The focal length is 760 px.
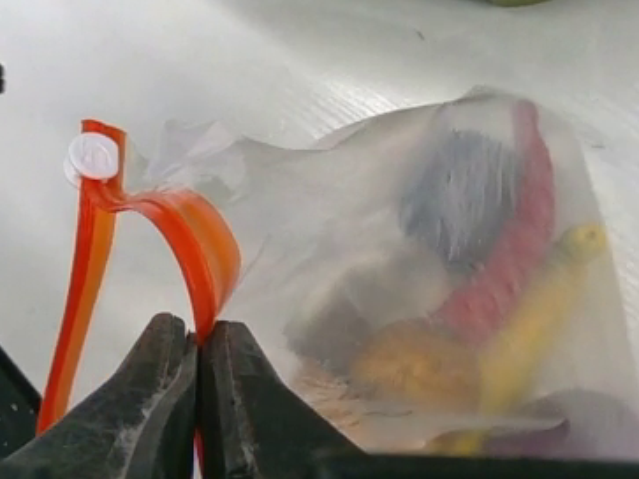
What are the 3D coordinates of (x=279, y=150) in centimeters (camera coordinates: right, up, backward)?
(-2.3, 4.8, -41.2)

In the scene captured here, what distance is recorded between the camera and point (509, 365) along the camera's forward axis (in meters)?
0.336

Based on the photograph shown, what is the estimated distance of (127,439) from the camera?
8.1cm

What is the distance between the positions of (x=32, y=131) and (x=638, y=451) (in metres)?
0.386

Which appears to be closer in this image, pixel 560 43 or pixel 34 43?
pixel 560 43

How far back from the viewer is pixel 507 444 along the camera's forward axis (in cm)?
33.6

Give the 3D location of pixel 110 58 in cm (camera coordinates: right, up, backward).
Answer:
(-13.4, 11.5, -47.0)

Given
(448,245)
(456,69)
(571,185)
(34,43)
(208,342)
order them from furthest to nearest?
1. (34,43)
2. (456,69)
3. (571,185)
4. (448,245)
5. (208,342)

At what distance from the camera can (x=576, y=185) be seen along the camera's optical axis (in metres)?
0.378

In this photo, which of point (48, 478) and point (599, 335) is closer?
point (48, 478)

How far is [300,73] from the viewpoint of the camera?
1.422 feet

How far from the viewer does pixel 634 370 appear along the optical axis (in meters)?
0.364

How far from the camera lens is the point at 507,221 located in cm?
34.5

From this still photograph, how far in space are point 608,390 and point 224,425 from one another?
30.1 centimetres

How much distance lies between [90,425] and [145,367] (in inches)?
0.88

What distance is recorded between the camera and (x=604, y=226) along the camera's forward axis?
1.240 ft

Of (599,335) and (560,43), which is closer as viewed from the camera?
(599,335)

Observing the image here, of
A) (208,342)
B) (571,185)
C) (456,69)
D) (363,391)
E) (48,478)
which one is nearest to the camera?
(48,478)

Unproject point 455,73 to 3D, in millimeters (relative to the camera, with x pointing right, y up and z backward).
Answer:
(69, 87, -410)

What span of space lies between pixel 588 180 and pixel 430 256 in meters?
0.101

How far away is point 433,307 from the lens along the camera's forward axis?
1.081ft

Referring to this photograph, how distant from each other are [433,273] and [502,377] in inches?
2.05
